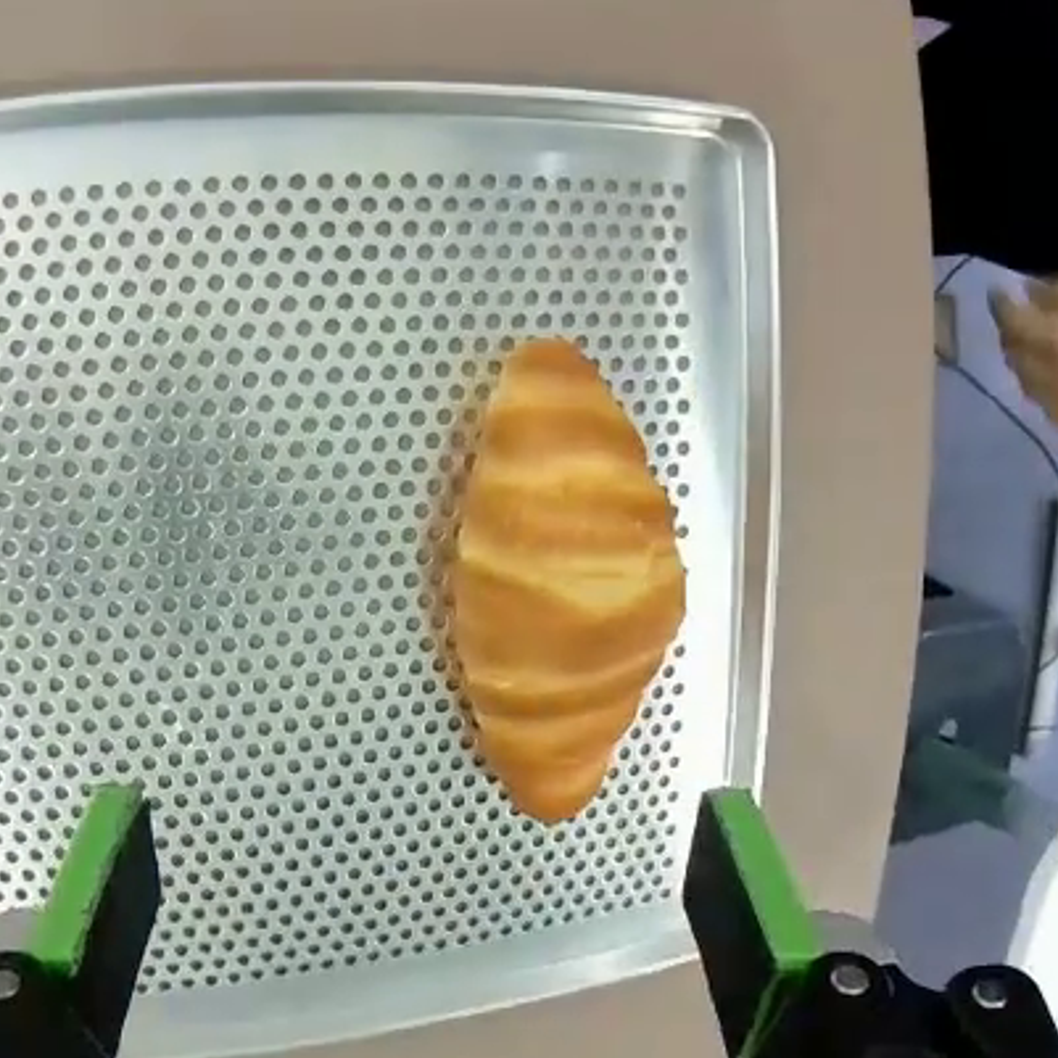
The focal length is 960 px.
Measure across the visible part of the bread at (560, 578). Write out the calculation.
True span ≈ 14.5 cm
Opposite edges: (560, 339), (560, 821)
Span in the image = 821 - 339 = 482 px
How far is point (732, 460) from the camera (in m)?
0.31
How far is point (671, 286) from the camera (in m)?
0.29
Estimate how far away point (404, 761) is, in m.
0.30
